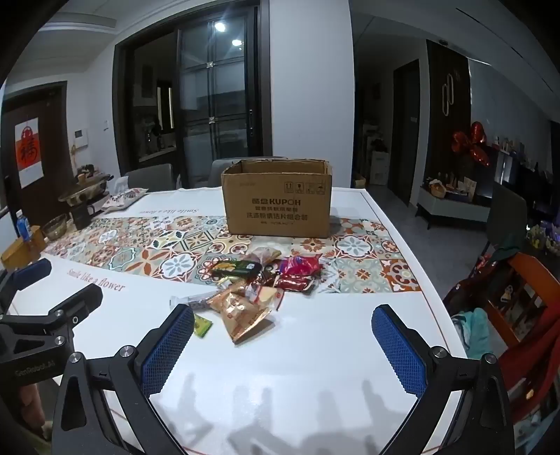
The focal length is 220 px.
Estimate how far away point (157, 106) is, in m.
2.48
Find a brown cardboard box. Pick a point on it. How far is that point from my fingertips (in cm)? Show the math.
Where the fingertips would meet: at (285, 300), depth ≈ 12.9 cm
Brown cardboard box: at (269, 196), depth ≈ 44.0 cm
Forward = object depth − fingertip depth = 44.0 − 12.9 = 31.1 cm
Right of the fingertips ≈ -3.0 cm
Down from the fingertips ≈ -12.9 cm
Straight-line distance = √(forward² + right² + down²) = √(31.1² + (-3.0)² + (-12.9)²) = 33.8 cm
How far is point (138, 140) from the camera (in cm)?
226.6
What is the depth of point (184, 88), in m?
1.33
